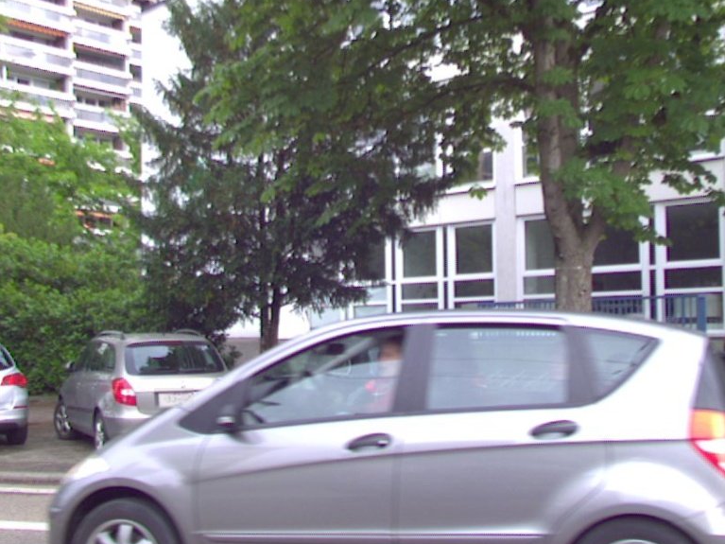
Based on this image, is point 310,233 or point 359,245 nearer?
point 310,233

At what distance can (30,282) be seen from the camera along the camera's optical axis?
72.1ft

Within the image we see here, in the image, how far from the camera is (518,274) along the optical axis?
23.3 metres

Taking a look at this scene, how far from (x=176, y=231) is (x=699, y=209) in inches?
509

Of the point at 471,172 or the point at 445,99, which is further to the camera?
the point at 471,172

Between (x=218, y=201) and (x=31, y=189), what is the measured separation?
30.6m

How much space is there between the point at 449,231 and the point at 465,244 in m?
3.89

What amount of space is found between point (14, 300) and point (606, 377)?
16446 millimetres

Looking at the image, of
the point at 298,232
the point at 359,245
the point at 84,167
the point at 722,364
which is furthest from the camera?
the point at 84,167

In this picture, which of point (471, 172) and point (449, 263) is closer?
point (471, 172)

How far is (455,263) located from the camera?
80.7ft

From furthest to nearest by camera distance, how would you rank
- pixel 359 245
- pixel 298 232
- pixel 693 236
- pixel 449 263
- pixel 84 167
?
pixel 84 167
pixel 693 236
pixel 449 263
pixel 359 245
pixel 298 232

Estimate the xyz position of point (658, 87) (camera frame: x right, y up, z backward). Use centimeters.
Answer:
(336, 204, -1086)

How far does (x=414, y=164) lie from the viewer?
1503 centimetres

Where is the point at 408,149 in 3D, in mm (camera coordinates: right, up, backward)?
(840, 2147, -17108)

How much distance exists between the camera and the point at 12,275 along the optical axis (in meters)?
21.8

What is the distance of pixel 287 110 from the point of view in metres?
11.2

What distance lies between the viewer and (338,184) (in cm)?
1440

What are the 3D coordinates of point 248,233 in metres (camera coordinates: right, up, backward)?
(-1.94, 0.64, -16.06)

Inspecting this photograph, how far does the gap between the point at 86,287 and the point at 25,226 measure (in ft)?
67.2

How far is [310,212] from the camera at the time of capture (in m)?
15.9

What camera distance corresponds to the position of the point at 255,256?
16525mm

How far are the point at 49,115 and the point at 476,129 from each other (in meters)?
50.1
